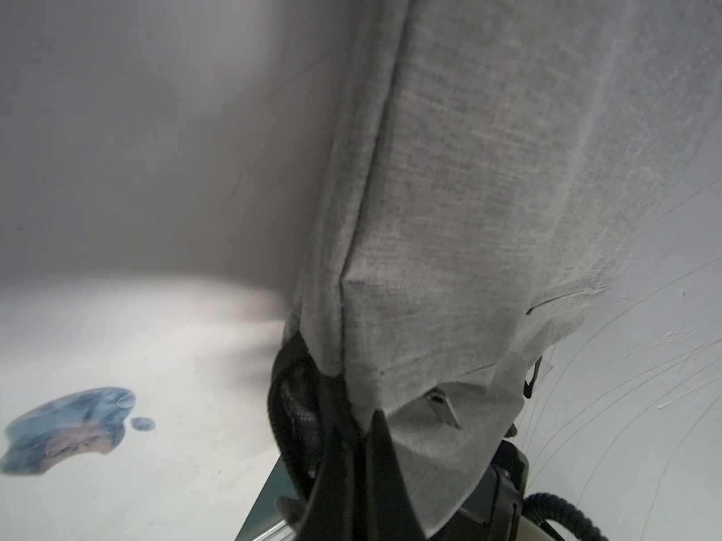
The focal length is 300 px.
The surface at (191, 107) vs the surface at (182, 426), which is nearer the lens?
surface at (191, 107)
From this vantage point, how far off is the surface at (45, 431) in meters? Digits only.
0.086
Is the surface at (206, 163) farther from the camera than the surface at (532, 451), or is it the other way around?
surface at (532, 451)
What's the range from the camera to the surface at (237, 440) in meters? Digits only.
0.148
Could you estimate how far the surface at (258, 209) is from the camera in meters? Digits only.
0.091
